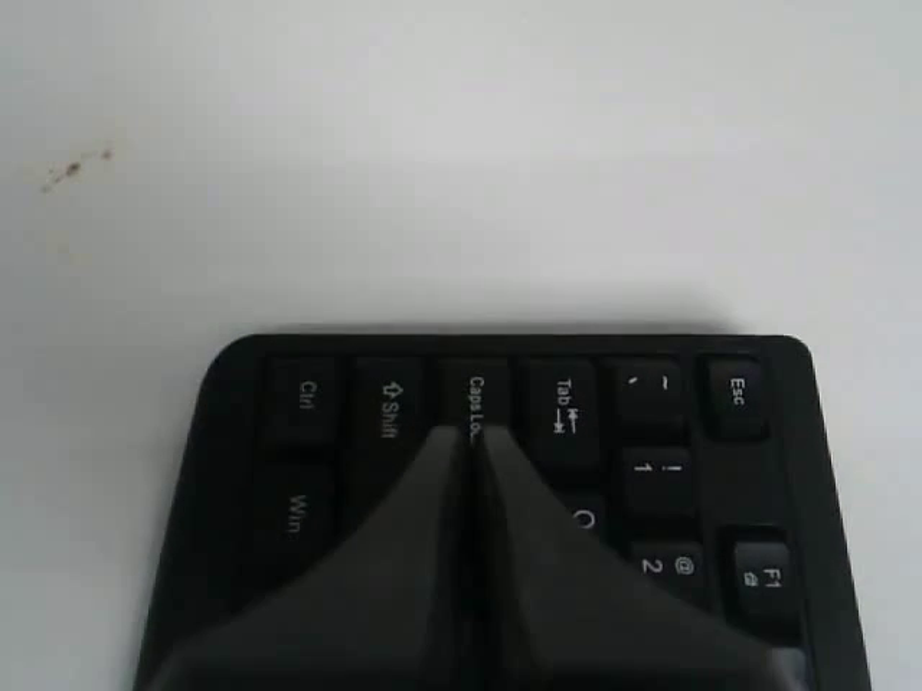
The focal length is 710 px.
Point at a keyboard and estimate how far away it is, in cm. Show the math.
Pixel: (677, 452)
Endpoints: (172, 512), (839, 512)
Size in pixels = 839 - 172 = 667 px
Real size: about 14.0 cm
Distance from the camera = focal length * real size / size in pixels = 710 * 14.0 / 667 = 14.9 cm
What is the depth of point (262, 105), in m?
0.203
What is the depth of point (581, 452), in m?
0.151
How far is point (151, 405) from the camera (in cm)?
17.2
